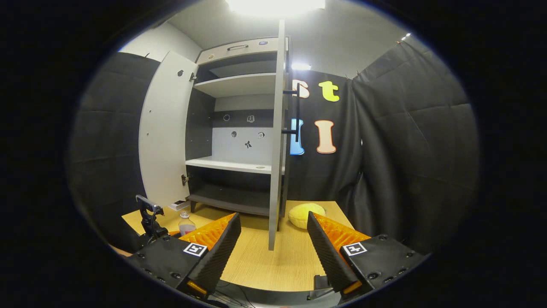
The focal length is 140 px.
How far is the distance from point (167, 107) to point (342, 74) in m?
1.677

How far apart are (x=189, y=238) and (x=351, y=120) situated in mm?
1286

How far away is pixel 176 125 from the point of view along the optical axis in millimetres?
527

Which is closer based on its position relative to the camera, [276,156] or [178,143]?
[276,156]

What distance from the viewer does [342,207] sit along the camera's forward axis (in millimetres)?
1074

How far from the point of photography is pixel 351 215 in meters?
0.964

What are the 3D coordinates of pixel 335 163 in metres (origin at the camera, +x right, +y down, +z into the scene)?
(0.528, 0.059, 1.078)

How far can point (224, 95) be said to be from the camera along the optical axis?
777 millimetres

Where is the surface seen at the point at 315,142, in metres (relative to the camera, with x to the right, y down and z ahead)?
(0.335, -0.134, 1.049)

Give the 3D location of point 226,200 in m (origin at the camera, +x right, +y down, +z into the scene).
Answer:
(-0.261, 0.274, 0.695)

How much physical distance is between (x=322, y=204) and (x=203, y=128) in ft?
3.609

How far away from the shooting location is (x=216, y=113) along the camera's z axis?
2.728 ft

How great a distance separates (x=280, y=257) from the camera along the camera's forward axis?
1.349ft

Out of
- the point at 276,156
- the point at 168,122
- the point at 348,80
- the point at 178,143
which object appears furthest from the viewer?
the point at 348,80

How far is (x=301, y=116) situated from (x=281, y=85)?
83.2 cm

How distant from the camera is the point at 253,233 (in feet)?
1.887

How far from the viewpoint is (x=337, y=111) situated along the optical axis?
3.434 ft

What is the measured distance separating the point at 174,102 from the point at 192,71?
9.97 inches

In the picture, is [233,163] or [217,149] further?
[217,149]

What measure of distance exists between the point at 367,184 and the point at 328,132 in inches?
23.01

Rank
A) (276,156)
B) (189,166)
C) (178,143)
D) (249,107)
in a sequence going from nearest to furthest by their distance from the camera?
(276,156) → (178,143) → (189,166) → (249,107)

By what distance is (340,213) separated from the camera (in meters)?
0.838
